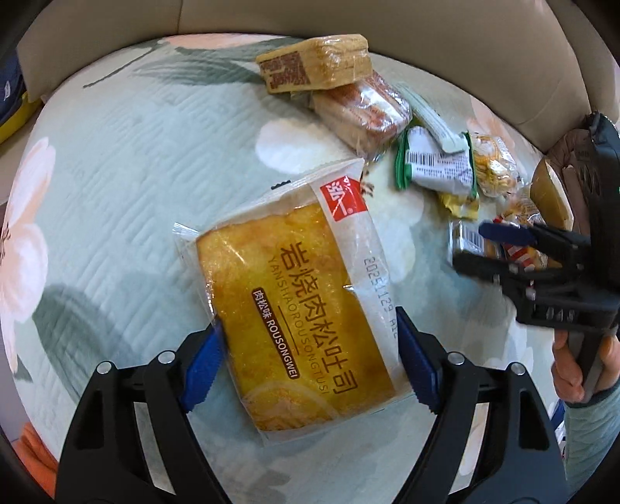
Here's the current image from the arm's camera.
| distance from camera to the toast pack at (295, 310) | 92 mm. |
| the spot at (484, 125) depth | 277 mm. |
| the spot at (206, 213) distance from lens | 134 mm. |
